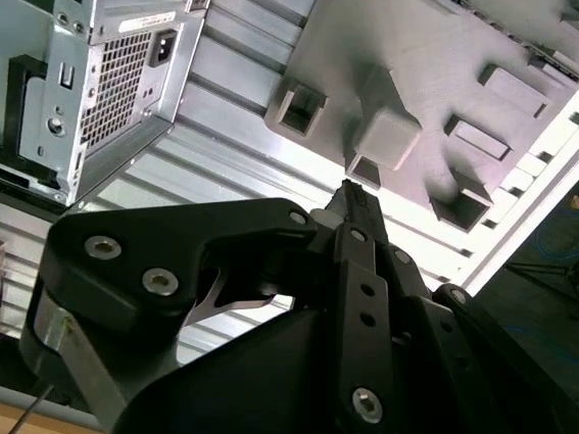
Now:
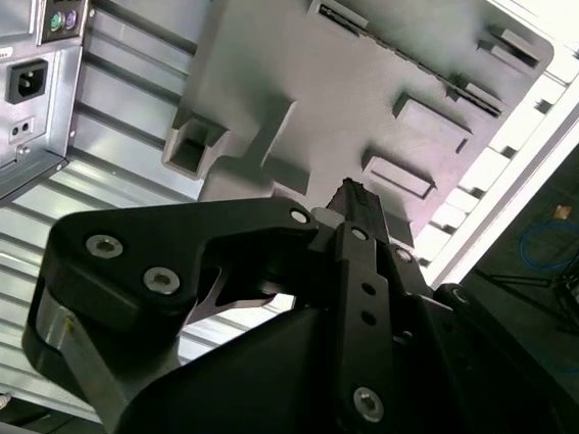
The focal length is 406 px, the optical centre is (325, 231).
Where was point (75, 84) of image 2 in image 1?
[191, 55]
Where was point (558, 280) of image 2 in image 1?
[574, 268]
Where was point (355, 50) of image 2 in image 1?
[452, 21]
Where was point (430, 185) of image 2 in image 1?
[507, 148]
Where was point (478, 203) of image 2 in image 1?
[545, 167]
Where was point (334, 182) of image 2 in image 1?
[419, 148]
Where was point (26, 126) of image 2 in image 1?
[151, 90]
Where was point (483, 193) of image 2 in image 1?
[551, 157]
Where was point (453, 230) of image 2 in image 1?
[521, 193]
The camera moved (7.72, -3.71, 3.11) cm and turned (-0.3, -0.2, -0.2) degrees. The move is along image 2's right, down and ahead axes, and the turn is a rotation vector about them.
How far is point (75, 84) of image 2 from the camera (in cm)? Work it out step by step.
Same point in image 1: (191, 55)
Lens distortion: small
Without the rotation = (191, 55) rotated by (0.3, 0.2, 0.2) degrees = (193, 52)
Disparity in x = 193 - 75 = 118 px
Pixels from centre = 193 - 325 = -132 px
Depth = (focal length * move right - pixels from centre * move ahead) / disparity = (406 * 7.72 - (-132) * 3.11) / 118 = (3134.32 - (-410.52)) / 118 = 3544.84 / 118 = 30.0 cm
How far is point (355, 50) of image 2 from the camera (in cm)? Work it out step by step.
Same point in image 1: (452, 21)
Lens distortion: small
Without the rotation = (452, 21) rotated by (0.3, 0.2, 0.2) degrees = (455, 19)
Disparity in x = 455 - 355 = 100 px
Pixels from centre = 455 - 325 = 130 px
Depth = (focal length * move right - pixels from centre * move ahead) / disparity = (406 * 7.72 - 130 * 3.11) / 100 = (3134.32 - 404.3) / 100 = 2730.02 / 100 = 27.3 cm
